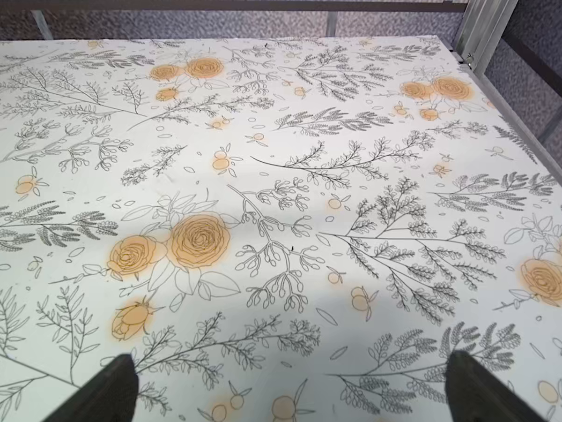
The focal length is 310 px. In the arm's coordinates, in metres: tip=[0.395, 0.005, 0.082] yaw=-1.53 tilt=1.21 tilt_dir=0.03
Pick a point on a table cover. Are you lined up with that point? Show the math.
Table cover: at (285, 218)
Where the gripper would land if lowered vertically: (285, 418)
Gap right in the picture ~ -0.003 m
Gap up in the picture ~ 0.107 m
Picture right, in the arm's axes = (cos(yaw), sin(yaw)) = (cos(-1.53), sin(-1.53)) = (0.041, -0.999)
Picture up, in the arm's axes = (-sin(yaw), cos(yaw)) = (0.999, 0.041)
Move = gap right * picture right + gap up * picture up = -0.003 * (0.041, -0.999) + 0.107 * (0.999, 0.041) = (0.107, 0.007) m
Goal = tip + move = (0.395, 0.005) + (0.107, 0.007) = (0.502, 0.012) m
Length of the move = sqrt(0.107**2 + 0.007**2) = 0.107 m
Lined up (within 0.02 m)? 0.107 >= 0.02, so no
